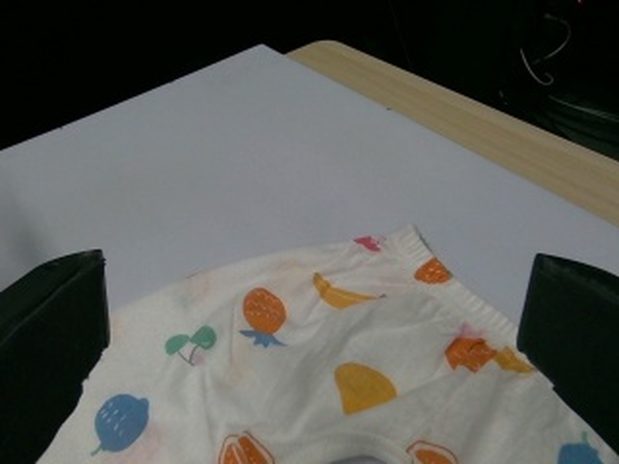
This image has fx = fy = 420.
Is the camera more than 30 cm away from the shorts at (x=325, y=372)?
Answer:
No.
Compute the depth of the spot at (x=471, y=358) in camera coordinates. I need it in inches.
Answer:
Approximately 8.5 in.
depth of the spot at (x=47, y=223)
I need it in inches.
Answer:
Approximately 12.0 in.
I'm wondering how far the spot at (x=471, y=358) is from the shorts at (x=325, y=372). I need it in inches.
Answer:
Approximately 2.8 in.
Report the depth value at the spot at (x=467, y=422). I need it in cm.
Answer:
Approximately 18.8 cm.
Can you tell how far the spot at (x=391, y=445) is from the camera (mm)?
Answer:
Approximately 185 mm.
